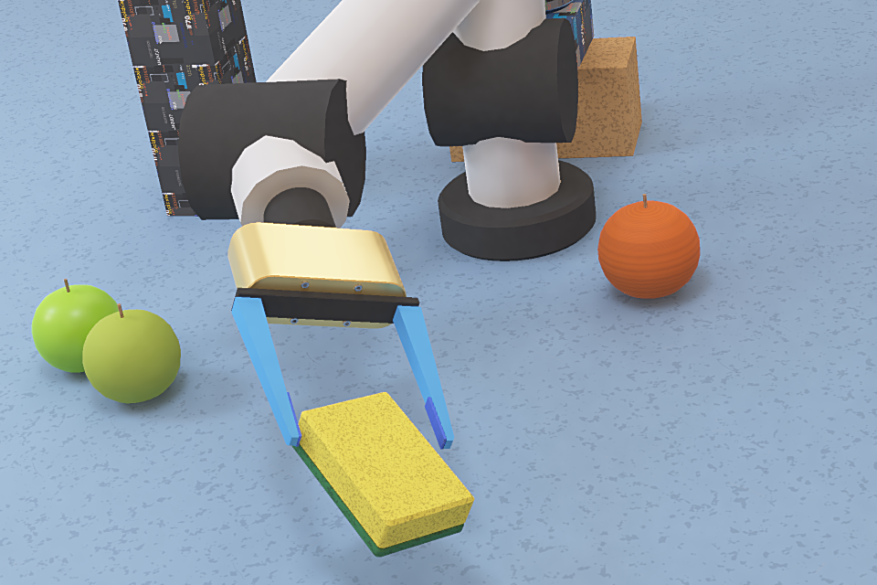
How far does the camera sit from the sponge @ (382, 473) in cm? Round it. Just the number.
Answer: 88
Depth of the spot at pixel (439, 514) from the viewer in cm? Round it. Just the number.
Answer: 87
Depth estimate for the spot at pixel (121, 357), please. Use cm. Round it. Just the number.
Answer: 111
Who is nearer to the camera, the spot at pixel (399, 495) or the spot at pixel (310, 398)?
Answer: spot at pixel (399, 495)
Tell me the distance from the viewpoint to the spot at pixel (589, 392). Use cm. Round it. Just the number.
Answer: 108
depth of the spot at pixel (825, 368)
Use cm. Round it. Just the number.
Answer: 107
Q: distance between the sponge @ (382, 473) and the spot at pixel (825, 368) in cm? Round it. Just the number.
Answer: 35
Given 200 centimeters, is the spot at pixel (261, 98) nearer the camera than that?
Answer: Yes
